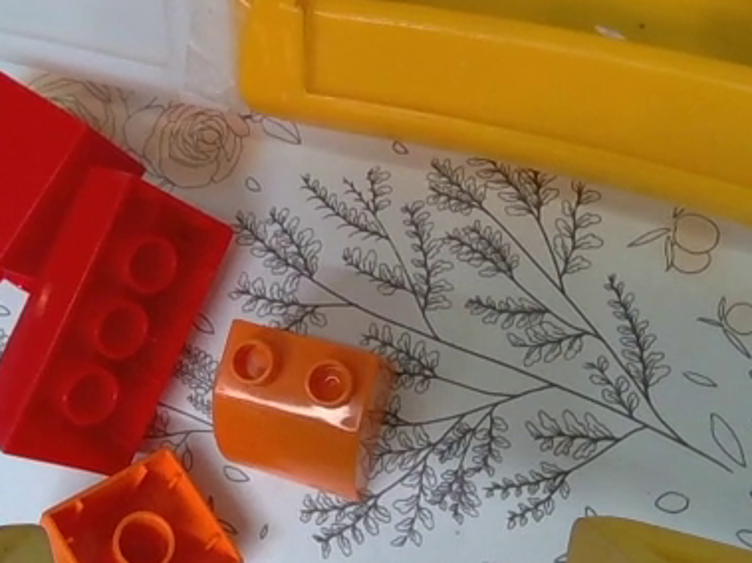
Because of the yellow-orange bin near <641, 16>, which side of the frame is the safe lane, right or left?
left

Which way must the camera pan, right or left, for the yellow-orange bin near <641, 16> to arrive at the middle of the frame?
right

